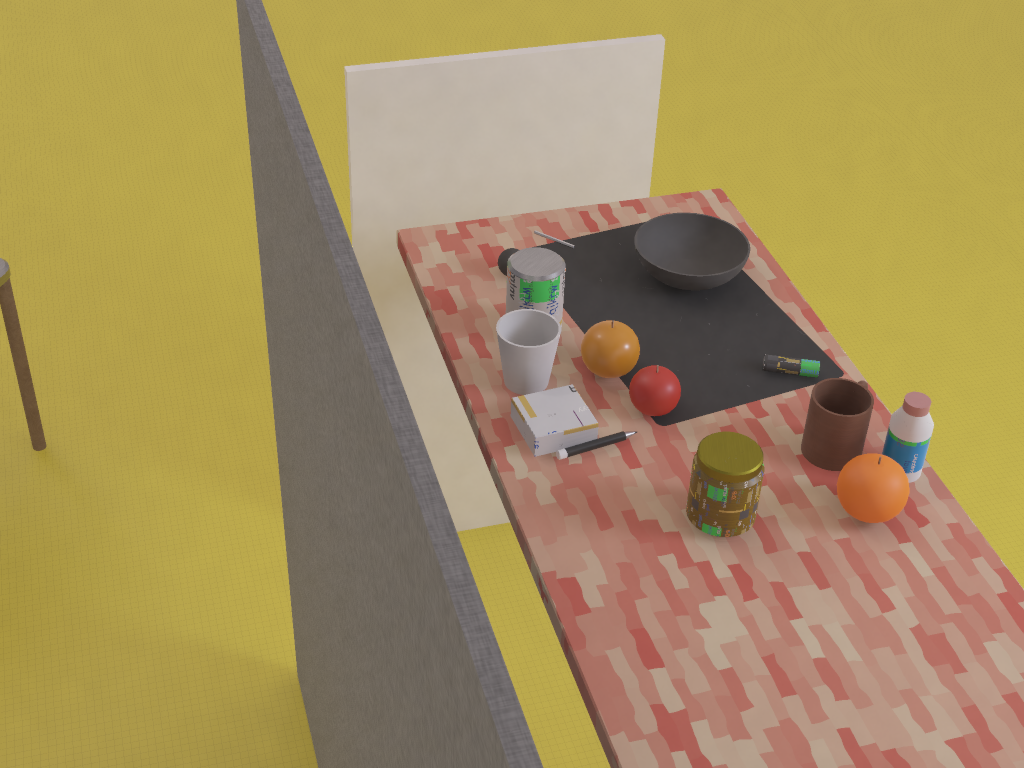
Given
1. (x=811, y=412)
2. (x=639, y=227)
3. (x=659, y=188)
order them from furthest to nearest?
1. (x=659, y=188)
2. (x=639, y=227)
3. (x=811, y=412)

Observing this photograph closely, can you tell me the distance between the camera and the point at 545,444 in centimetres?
174.7

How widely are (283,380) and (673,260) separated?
0.568 metres

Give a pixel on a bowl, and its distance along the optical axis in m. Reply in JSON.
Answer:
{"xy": [691, 250], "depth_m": 2.096}

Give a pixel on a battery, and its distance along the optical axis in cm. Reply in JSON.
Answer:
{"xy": [791, 365], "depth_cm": 187.9}

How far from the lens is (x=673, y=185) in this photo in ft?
13.272

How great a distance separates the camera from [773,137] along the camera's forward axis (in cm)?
427.2

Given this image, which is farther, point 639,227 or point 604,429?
point 639,227

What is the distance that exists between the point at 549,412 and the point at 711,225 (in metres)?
0.474

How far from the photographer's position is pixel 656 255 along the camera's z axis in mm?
2078

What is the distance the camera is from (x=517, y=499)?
169.6 centimetres

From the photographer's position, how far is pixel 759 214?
3.942 meters

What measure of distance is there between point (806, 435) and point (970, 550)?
0.229 metres

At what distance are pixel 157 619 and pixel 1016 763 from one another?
1.762 meters

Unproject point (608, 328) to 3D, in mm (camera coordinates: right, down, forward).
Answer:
(120, -69, 1843)

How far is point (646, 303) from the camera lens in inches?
78.96

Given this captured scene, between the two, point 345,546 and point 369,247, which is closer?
point 345,546

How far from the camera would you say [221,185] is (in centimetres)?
397.4

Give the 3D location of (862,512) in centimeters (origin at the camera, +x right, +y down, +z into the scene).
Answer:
(39.0, 14.3, 164.9)
